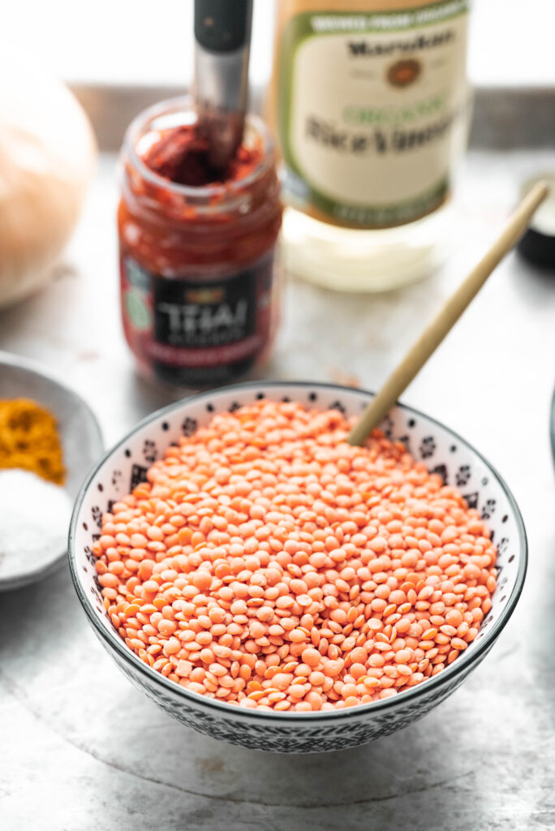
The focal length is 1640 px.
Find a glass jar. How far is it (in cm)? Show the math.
Pixel: (198, 260)
Edges: (185, 98), (208, 385)
Span in the image = √((208 - 185)² + (385 - 98)²) = 288 px
True span ≈ 9.3 cm
Distance = focal length · true span / span in the image = 1640 · 9.3 / 288 = 53.0 cm
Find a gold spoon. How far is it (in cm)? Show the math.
Pixel: (446, 319)
Edges: (351, 444), (546, 184)
Span in the image = √((546 - 351)² + (444 - 184)²) = 325 px
True span ≈ 9.6 cm
Distance = focal length · true span / span in the image = 1640 · 9.6 / 325 = 48.4 cm
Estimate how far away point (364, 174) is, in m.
0.565
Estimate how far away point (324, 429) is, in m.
0.489
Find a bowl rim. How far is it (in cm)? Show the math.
Pixel: (316, 715)
Edges: (67, 548), (509, 615)
Span in the image = √((509 - 67)² + (615 - 548)²) = 447 px
True span ≈ 11.4 cm
Distance = focal length · true span / span in the image = 1640 · 11.4 / 447 = 41.8 cm
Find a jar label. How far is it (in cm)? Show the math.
Pixel: (197, 321)
Edges: (124, 320), (272, 321)
Span in the image = √((272 - 124)² + (321 - 320)²) = 148 px
True span ≈ 4.9 cm
Distance = focal length · true span / span in the image = 1640 · 4.9 / 148 = 54.3 cm
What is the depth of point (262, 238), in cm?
53.0
